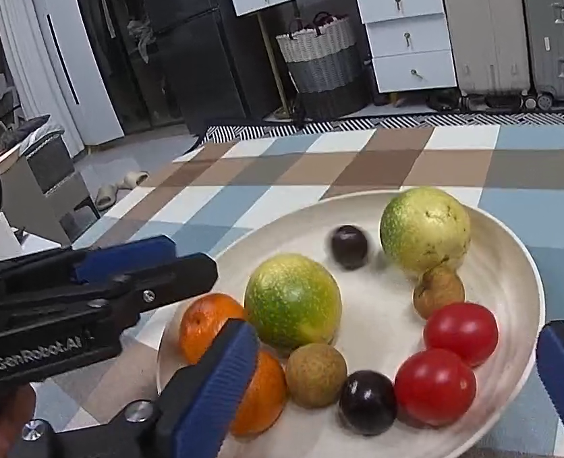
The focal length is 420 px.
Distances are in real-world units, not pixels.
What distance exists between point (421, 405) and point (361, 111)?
180.8 cm

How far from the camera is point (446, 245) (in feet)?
0.62

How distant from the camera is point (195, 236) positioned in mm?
367

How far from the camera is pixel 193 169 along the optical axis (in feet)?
1.70

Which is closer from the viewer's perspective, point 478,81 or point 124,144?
point 478,81

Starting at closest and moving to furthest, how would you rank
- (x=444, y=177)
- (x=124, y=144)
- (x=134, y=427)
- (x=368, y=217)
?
(x=134, y=427), (x=368, y=217), (x=444, y=177), (x=124, y=144)

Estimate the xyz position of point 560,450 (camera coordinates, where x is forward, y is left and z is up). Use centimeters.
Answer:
(11.6, -10.1, -8.9)

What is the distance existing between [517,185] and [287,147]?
0.881 ft

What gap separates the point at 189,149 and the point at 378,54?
3.930 ft

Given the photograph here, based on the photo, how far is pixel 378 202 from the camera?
0.873 ft

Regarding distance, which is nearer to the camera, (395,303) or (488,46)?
(395,303)

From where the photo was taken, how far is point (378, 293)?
22.5 cm

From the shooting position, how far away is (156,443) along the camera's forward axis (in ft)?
0.24

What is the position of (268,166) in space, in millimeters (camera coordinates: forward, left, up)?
(439, 15, 66)

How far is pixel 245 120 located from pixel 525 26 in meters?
1.41

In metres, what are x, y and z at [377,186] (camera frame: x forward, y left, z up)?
(0.330, -0.077, 0.035)

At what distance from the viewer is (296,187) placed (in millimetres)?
375

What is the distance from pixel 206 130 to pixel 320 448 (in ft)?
7.49

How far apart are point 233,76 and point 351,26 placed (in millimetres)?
654

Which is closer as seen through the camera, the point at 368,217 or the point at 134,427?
the point at 134,427

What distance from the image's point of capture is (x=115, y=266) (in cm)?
22.2

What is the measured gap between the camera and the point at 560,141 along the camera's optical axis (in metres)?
0.29

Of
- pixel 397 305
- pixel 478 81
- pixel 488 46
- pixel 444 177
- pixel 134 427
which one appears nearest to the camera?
pixel 134 427
